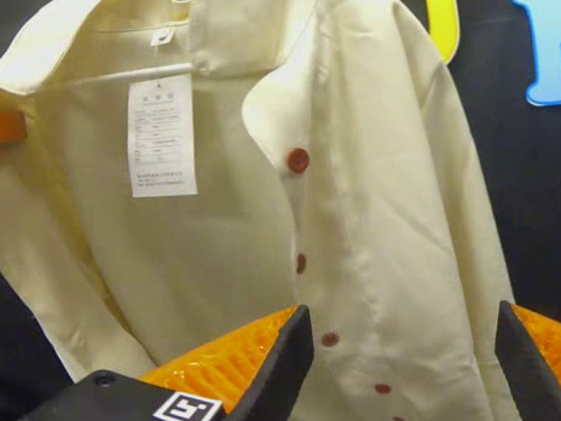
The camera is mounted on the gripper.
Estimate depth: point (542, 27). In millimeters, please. Estimated at 519 mm.
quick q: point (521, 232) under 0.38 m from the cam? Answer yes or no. no
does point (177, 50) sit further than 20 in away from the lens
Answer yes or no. no
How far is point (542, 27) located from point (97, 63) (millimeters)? It's about 729 mm.
